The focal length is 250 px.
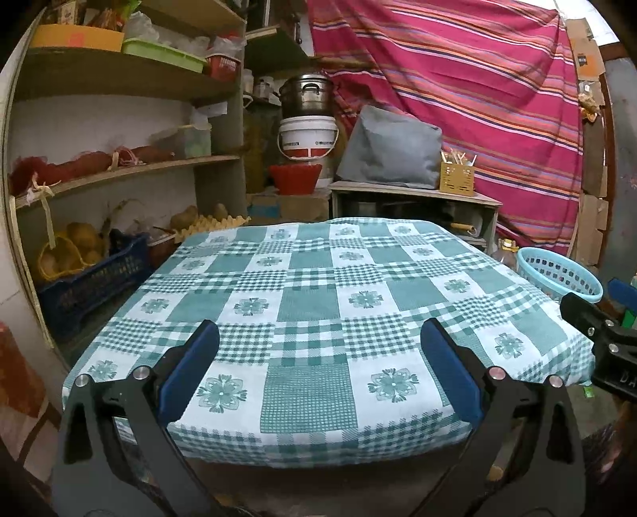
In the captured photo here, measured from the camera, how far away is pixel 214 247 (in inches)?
21.20

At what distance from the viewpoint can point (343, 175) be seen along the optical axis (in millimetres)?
1196

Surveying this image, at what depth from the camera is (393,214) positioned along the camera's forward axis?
1.220 metres

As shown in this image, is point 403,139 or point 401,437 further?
point 403,139

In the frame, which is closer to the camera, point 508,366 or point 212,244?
point 508,366

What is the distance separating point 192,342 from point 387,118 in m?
1.154

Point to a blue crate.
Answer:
(87, 286)

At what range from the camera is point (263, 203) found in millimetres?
987

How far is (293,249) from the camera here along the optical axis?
52.8cm

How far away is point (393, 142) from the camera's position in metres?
0.963

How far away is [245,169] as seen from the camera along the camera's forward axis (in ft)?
3.188

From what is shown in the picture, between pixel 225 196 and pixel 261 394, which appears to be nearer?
pixel 261 394

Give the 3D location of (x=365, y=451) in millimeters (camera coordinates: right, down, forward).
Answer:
(41, 171, 159)

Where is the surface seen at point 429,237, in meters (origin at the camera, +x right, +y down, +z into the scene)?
(0.282, -0.042, 0.581)

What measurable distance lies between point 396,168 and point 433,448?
1045mm

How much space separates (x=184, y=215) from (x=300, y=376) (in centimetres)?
85.0

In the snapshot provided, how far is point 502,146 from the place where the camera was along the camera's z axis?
1009 mm

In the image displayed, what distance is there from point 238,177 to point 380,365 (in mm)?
917
